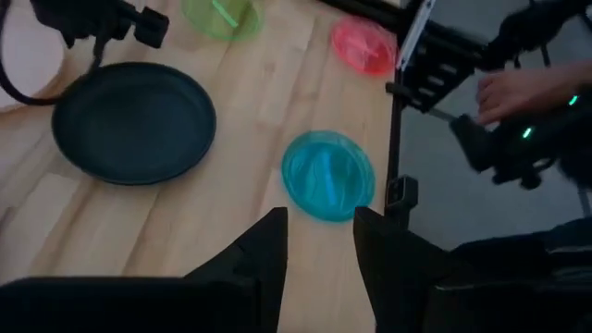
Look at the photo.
Prompt: How far from the camera would you say point (442, 78) is? Tell me briefly.
Response: Point (442, 78) sits 0.774 m from the camera.

Prompt: From where the camera sits, does point (277, 36) lie nearer than point (84, 83)? (yes/no)
Response: No.

Prompt: How much distance separates the camera from point (459, 219)? Tell me briefly.
Response: Point (459, 219) is at a depth of 1.646 m.

Prompt: I want to know how far point (317, 294) is from the camera. Tell me briefly.
Response: The scene depth at point (317, 294) is 0.411 m.

Prompt: Checking: how far is point (143, 197) from my camera right now? Answer in a sentence.
Response: The distance between the camera and point (143, 197) comes out to 0.392 m.

Prompt: what depth is point (211, 272) at
Tell me briefly.
Response: Measured from the camera, point (211, 272) is 0.060 m away.

Prompt: distance point (317, 294) and point (84, 83)
Answer in a sentence.
Response: A straight line from point (317, 294) to point (84, 83) would be 0.435 m long.

Prompt: Please determine how far apart point (459, 219) and point (143, 197) are. Answer in a sentence.
Response: The real-world distance between point (459, 219) and point (143, 197) is approximately 1.682 m.

